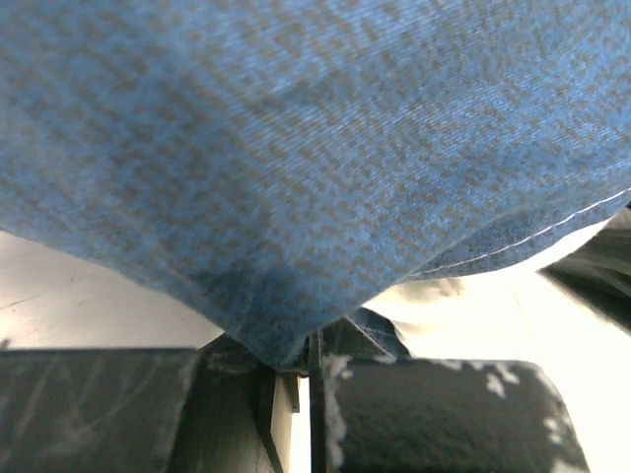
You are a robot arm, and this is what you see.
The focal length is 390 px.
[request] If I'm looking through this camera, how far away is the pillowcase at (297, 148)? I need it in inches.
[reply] Depth: 3.0 in.
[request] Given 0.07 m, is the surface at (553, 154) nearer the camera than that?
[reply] no
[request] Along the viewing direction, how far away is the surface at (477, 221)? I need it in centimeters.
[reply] Maybe 9.8 cm.
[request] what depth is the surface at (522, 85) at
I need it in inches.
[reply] It's roughly 3.7 in from the lens.
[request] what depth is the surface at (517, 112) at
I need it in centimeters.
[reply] Depth: 9.4 cm.
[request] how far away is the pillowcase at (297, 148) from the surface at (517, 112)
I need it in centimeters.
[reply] 5.7 cm
